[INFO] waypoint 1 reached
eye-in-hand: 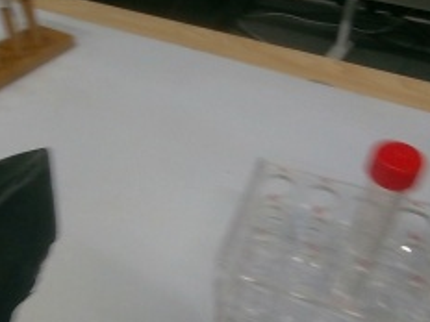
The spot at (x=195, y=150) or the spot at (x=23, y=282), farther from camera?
The spot at (x=195, y=150)
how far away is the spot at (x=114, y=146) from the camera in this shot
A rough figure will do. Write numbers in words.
Thirty-six centimetres
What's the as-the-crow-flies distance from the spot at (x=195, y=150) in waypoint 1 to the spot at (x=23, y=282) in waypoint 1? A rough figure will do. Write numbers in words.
Twenty-eight centimetres
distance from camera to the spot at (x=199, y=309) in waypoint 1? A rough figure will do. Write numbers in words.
Twenty-five centimetres
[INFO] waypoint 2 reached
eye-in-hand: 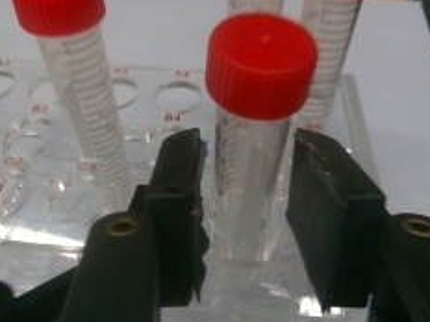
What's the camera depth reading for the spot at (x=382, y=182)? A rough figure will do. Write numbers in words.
Twenty-one centimetres
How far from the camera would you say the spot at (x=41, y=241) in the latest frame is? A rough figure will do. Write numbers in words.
Twelve centimetres
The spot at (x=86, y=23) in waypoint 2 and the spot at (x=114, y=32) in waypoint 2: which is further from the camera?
The spot at (x=114, y=32) in waypoint 2
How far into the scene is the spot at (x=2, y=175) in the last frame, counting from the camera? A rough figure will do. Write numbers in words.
Thirteen centimetres
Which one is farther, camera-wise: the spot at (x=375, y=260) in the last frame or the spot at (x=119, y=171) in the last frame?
The spot at (x=119, y=171) in the last frame
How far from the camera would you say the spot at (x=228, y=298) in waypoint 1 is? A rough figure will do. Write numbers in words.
Twenty-five centimetres
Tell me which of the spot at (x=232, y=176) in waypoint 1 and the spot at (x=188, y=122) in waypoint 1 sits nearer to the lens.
The spot at (x=232, y=176) in waypoint 1
